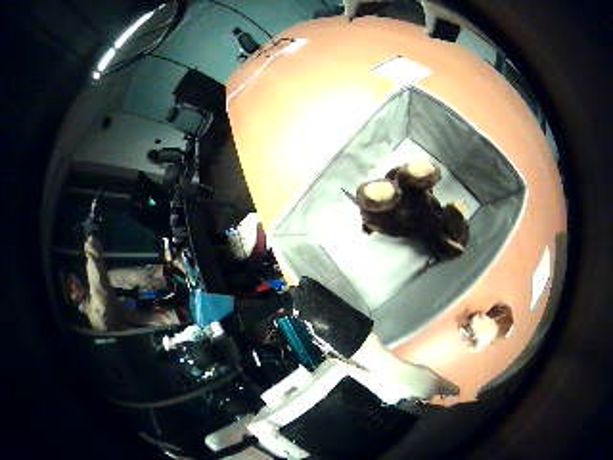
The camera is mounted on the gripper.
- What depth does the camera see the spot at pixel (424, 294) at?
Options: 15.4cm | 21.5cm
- 15.4cm
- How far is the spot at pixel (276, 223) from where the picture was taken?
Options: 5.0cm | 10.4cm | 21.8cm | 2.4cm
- 21.8cm
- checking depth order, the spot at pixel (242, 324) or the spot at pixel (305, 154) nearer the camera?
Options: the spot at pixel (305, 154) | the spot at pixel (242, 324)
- the spot at pixel (305, 154)
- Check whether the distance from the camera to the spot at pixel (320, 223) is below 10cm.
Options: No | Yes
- No
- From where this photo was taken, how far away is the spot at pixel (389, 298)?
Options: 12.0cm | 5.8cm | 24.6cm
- 24.6cm
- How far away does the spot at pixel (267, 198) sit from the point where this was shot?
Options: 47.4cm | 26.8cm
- 47.4cm
